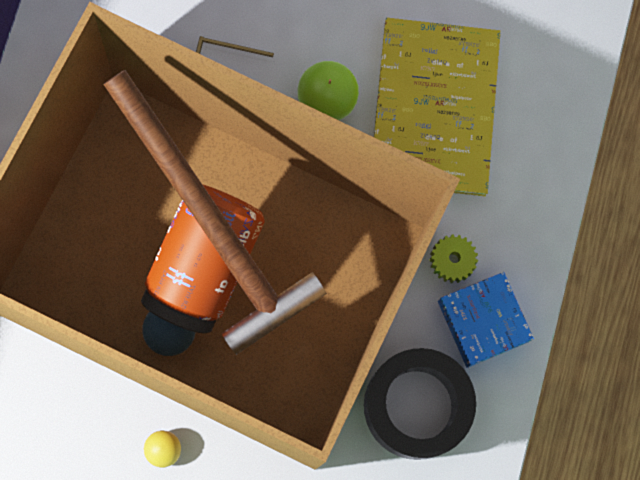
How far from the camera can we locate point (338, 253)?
1559 millimetres

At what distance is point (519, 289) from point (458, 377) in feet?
0.451

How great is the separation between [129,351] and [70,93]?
289 millimetres

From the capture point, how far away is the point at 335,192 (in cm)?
157.3

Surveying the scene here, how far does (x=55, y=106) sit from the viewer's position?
1403 millimetres

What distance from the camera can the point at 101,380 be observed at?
4.994 ft

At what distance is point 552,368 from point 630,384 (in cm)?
12.5

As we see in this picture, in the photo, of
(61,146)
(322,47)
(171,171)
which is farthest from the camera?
(322,47)

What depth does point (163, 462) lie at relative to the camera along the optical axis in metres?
1.476

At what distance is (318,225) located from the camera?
1564mm

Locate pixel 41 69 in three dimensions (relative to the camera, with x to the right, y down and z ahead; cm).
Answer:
(-31.4, -19.2, 158.7)

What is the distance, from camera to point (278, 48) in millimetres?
1605

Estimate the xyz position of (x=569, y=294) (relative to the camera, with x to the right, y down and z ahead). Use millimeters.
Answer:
(396, 87, 2237)

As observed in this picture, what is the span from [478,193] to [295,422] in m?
0.328

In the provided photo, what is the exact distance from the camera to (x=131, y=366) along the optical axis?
1308 mm

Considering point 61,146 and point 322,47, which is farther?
point 322,47

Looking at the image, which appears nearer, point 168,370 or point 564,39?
point 168,370
